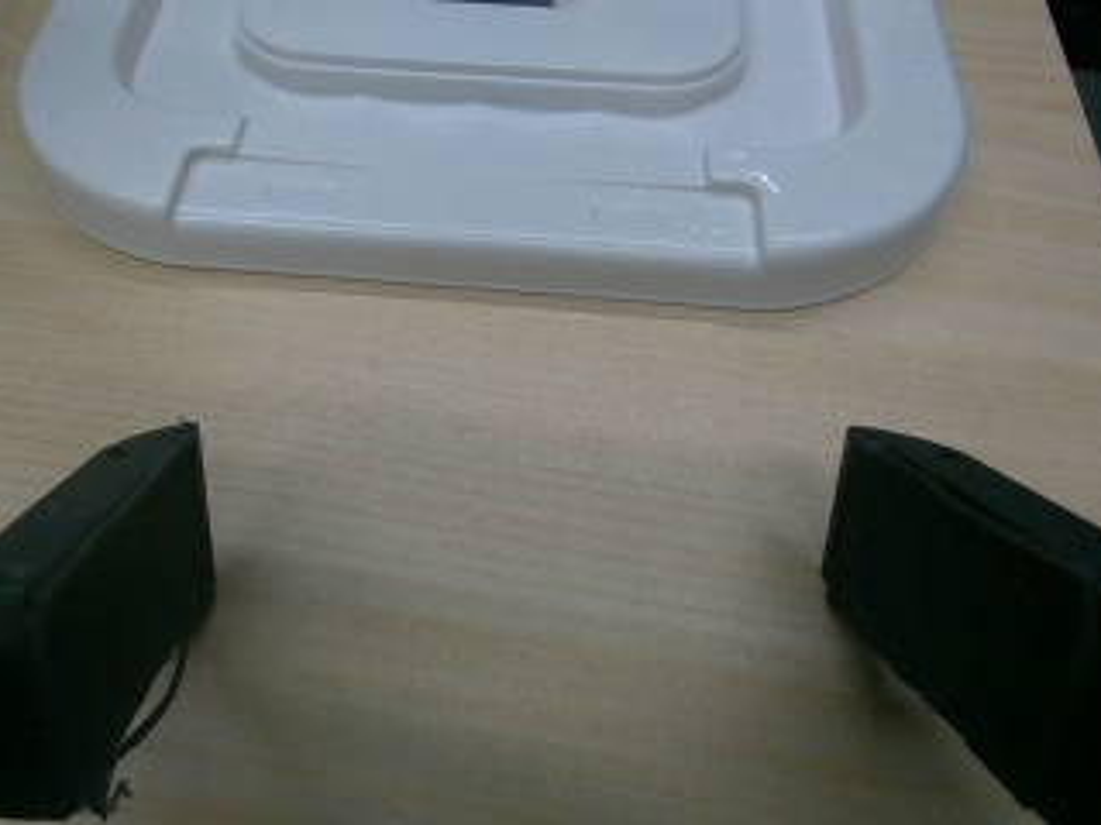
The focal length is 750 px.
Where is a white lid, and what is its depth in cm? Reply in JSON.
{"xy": [655, 149], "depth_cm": 13.3}
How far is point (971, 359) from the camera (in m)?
0.121
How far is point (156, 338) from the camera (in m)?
0.125
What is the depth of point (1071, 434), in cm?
11.4
